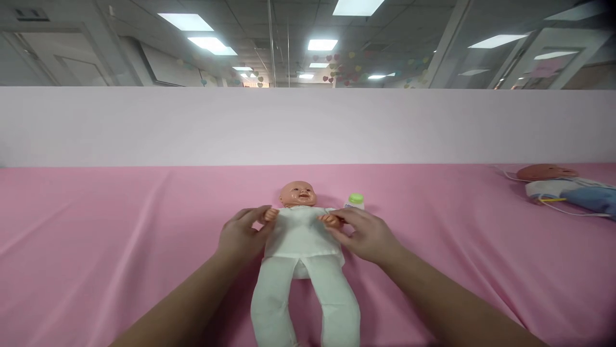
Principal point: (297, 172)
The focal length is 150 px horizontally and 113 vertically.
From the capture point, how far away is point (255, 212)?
312 millimetres

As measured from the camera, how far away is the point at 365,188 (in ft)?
2.24

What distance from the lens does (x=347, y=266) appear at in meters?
0.33

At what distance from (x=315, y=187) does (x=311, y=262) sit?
0.42 meters

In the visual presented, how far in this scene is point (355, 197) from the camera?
0.45m

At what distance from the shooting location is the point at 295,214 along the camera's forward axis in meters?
0.40

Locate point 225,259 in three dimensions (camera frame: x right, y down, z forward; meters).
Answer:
(-0.120, 0.192, 0.255)

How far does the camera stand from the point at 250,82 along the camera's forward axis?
5.78 metres

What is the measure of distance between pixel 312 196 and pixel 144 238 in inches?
18.77

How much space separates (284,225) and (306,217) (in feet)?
0.19

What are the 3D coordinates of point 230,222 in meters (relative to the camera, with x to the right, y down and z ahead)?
(-0.132, 0.129, 0.300)

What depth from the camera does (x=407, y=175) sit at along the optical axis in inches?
32.83

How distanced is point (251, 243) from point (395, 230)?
0.39 metres

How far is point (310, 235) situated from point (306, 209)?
0.305ft

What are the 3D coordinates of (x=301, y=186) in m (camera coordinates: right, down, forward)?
(0.011, 0.054, 0.466)

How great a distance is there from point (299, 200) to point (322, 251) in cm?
16.5

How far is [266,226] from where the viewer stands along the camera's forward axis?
32.2cm

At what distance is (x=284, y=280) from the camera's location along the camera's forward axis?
0.26 meters
